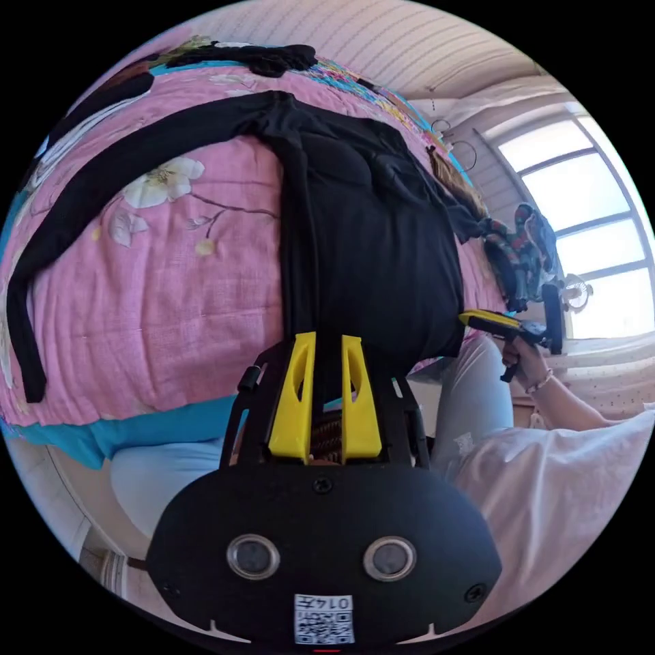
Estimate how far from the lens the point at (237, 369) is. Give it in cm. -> 15.4 cm from the camera.
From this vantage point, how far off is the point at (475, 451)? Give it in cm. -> Depth: 23.4 cm.
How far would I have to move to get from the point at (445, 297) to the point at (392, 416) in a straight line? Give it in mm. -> Looks like 311 mm.
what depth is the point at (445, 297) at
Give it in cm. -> The depth is 30.6 cm.
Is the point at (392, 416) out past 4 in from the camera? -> No.
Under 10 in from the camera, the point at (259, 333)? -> Yes.
